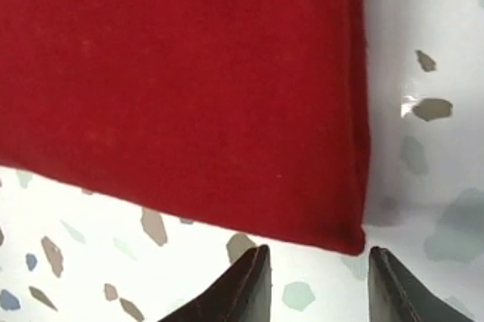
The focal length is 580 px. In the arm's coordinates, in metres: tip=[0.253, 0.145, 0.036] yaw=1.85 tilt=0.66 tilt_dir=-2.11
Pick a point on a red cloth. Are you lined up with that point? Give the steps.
Red cloth: pixel (115, 12)
Going straight down, the gripper lands at: (343, 238)
Gap right in the picture: about -0.062 m
Gap up in the picture: about 0.058 m
Picture right, in the arm's axes = (cos(yaw), sin(yaw)) = (cos(1.85), sin(1.85)) = (-0.276, 0.961)
Picture up, in the arm's axes = (-sin(yaw), cos(yaw)) = (-0.961, -0.276)
Move = gap right * picture right + gap up * picture up = -0.062 * (-0.276, 0.961) + 0.058 * (-0.961, -0.276) = (-0.039, -0.076) m
New position = tip + move = (0.253, 0.145) + (-0.039, -0.076) = (0.214, 0.069) m
Length of the move = sqrt((-0.039)^2 + (-0.076)^2) = 0.085 m
Lined up (within 0.02 m)? 0.085 >= 0.02, so no
